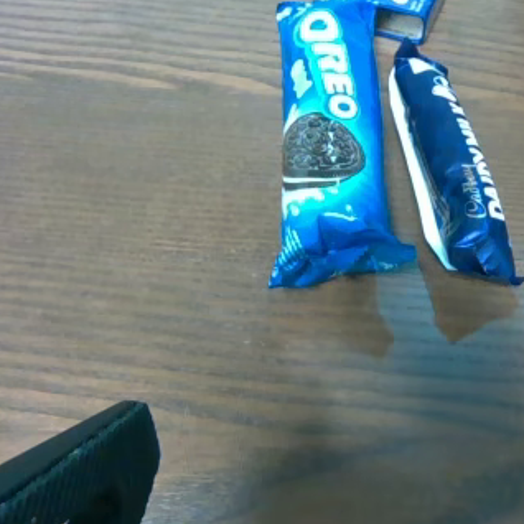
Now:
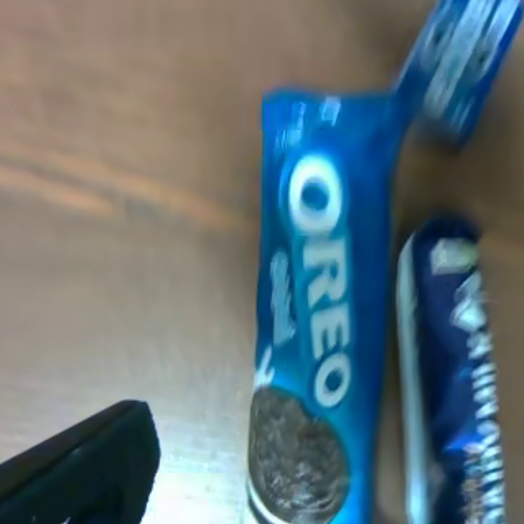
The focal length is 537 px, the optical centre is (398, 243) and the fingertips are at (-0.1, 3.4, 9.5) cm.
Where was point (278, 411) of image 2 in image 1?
[303, 125]
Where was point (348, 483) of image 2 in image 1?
[363, 160]
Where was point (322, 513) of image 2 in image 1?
[344, 170]
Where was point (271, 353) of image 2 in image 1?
[295, 105]
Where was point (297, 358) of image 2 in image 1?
[315, 95]
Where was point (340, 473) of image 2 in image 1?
[355, 152]
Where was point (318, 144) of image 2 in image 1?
[317, 6]
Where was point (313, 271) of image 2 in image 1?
[321, 55]
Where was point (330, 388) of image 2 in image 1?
[341, 109]
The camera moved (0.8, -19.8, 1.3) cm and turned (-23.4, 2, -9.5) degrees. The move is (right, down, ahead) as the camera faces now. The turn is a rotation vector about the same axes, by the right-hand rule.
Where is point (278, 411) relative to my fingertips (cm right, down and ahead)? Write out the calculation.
Same point in image 1: (303, 125)
Lens distortion: small
Without the rotation = (303, 125) rotated by (23.4, -2, 9.5) degrees = (307, -166)
Shift in y = -166 − 411 = -577 px
Pixels from centre = -166 − 243 = -409 px
Depth = (focal length × move down − pixels from centre × move ahead) ÷ shift = (537 × (-19.8) − (-409) × 1.3) ÷ (-577) = (-10632.6 − (-531.7)) ÷ (-577) = -10100.9 ÷ (-577) = 17.5 cm
Right of the camera = (x − centre x) × depth ÷ focal length = (278 − 398) × 17.5 ÷ 537 = -3.9 cm
Down from the camera = (y − centre y) × depth ÷ focal length = (411 − 243) × 17.5 ÷ 537 = 5.5 cm
From the fingertips = (right, down, depth) − fingertips = (-3.9, 5.5, 17.5) − (-0.1, 3.4, 9.5) = (-3.8, 2.1, 8.0) cm
Between the fingers? no
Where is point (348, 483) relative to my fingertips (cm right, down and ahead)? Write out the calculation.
Same point in image 1: (363, 160)
Lens distortion: small
Without the rotation = (363, 160) rotated by (23.4, -2, 9.5) degrees = (374, -102)
Shift in y = -102 − 483 = -585 px
Pixels from centre = -102 − 243 = -345 px
Depth = (focal length × move down − pixels from centre × move ahead) ÷ shift = (537 × (-19.8) − (-345) × 1.3) ÷ (-585) = (-10632.6 − (-448.5)) ÷ (-585) = -10184.1 ÷ (-585) = 17.4 cm
Right of the camera = (x − centre x) × depth ÷ focal length = (348 − 398) × 17.4 ÷ 537 = -1.6 cm
Down from the camera = (y − centre y) × depth ÷ focal length = (483 − 243) × 17.4 ÷ 537 = 7.8 cm
From the fingertips = (right, down, depth) − fingertips = (-1.6, 7.8, 17.4) − (-0.1, 3.4, 9.5) = (-1.5, 4.4, 7.9) cm
Between the fingers? no
